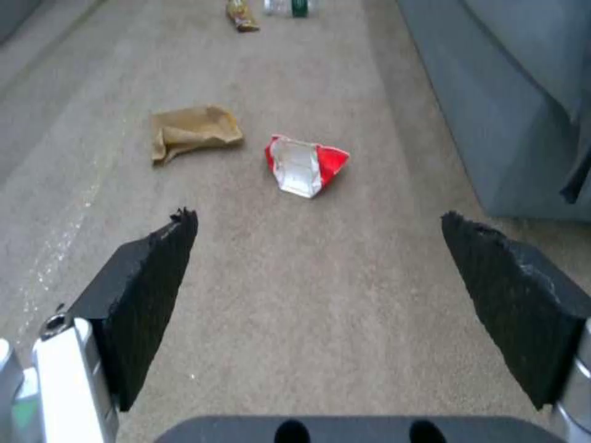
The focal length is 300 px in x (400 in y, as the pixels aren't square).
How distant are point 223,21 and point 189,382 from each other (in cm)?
89.4

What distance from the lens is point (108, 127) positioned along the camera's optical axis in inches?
25.94

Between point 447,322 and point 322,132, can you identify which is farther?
point 322,132

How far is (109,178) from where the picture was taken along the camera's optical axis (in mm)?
567

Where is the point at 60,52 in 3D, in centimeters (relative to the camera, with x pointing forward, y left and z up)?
(85.8, 68.4, 37.0)

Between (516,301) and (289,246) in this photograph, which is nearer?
(516,301)

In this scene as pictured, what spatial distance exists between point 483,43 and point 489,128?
0.113 meters

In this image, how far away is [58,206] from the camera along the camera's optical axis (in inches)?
20.74

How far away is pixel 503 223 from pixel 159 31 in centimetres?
100.8

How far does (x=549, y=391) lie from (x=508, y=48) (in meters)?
0.492

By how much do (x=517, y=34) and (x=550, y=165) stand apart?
14.7 centimetres

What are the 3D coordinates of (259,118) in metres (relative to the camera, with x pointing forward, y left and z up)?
(0.678, 0.084, 0.177)

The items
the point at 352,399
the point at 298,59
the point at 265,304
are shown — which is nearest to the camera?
the point at 352,399

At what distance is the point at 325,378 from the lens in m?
0.371

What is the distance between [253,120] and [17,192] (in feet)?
1.488

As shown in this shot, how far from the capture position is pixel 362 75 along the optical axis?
30.92 inches

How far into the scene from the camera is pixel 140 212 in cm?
52.1

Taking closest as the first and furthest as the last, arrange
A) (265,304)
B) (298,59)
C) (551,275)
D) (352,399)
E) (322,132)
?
(551,275) < (352,399) < (265,304) < (322,132) < (298,59)

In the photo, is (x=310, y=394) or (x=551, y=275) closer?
(x=551, y=275)

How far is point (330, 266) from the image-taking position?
0.460 m

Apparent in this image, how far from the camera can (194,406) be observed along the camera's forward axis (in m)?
0.352

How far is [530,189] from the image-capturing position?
1.507 ft

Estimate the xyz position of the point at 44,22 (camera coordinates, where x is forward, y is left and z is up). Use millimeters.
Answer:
(970, 822, 491)
